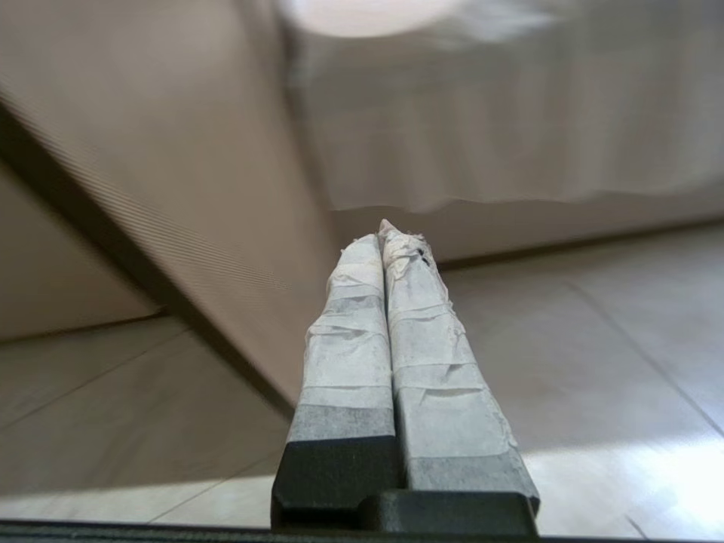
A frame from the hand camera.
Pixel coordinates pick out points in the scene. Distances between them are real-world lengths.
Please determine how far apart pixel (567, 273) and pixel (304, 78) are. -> about 0.601 m
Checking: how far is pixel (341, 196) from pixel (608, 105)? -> about 0.386 m
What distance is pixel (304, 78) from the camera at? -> about 0.625 m
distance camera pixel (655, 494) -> about 0.699 m
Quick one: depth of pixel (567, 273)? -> about 0.925 m
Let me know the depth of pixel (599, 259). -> about 0.927 m
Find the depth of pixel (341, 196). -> about 0.757 m
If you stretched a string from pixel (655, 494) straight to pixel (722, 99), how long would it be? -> about 0.544 m
